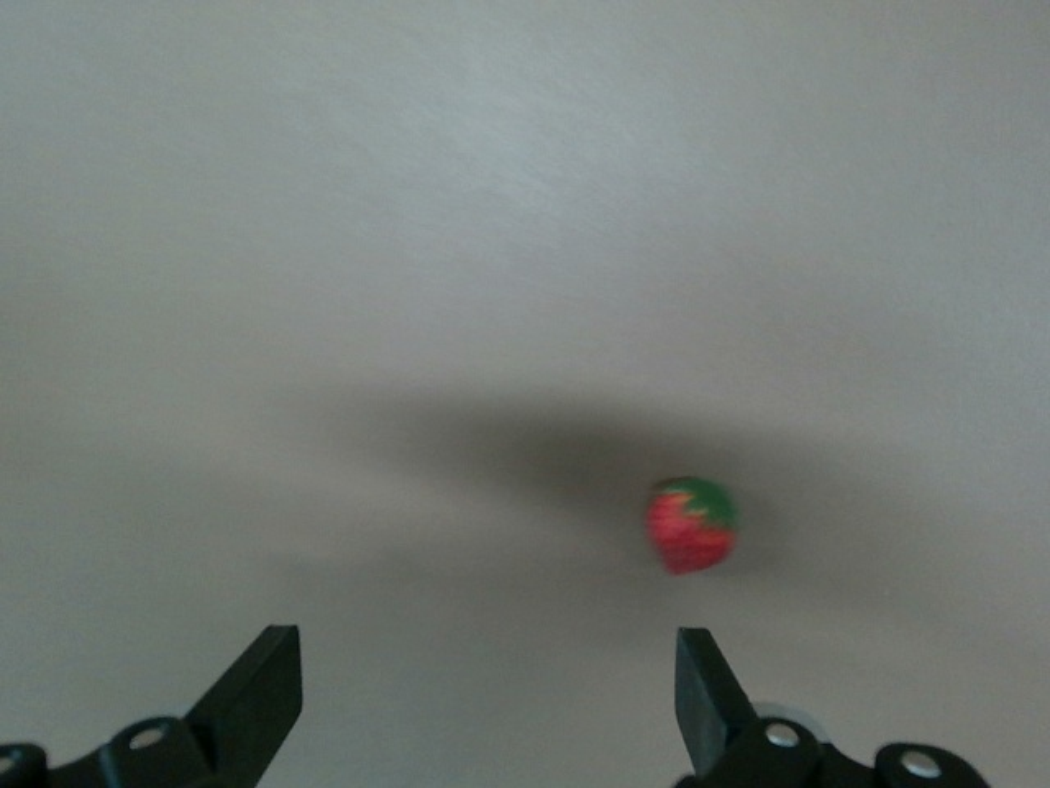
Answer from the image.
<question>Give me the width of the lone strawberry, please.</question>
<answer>0.033 m</answer>
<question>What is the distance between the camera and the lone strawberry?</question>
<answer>0.223 m</answer>
